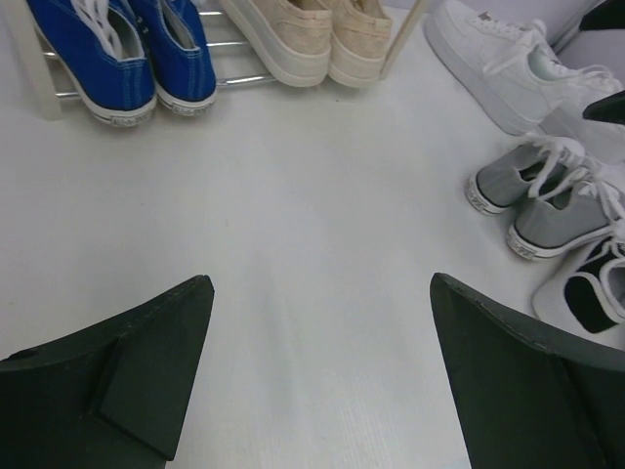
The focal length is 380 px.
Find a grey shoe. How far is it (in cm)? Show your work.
Location: (582, 210)
Endpoints: (553, 190), (575, 247)
Span in pixels = √((575 − 553)² + (247 − 190)²) = 61 px
True span ≈ 8.0 cm
Distance = focal length × true span ÷ span in pixels = 380 × 8.0 ÷ 61 = 49.8 cm
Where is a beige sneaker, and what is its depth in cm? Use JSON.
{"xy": [287, 33], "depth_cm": 43.3}
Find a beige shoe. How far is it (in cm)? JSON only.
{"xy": [361, 34], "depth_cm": 46.0}
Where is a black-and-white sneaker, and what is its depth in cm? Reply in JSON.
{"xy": [580, 302], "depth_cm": 43.5}
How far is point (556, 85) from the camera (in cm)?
55.9
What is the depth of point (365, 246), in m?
0.444
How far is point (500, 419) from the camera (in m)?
0.091
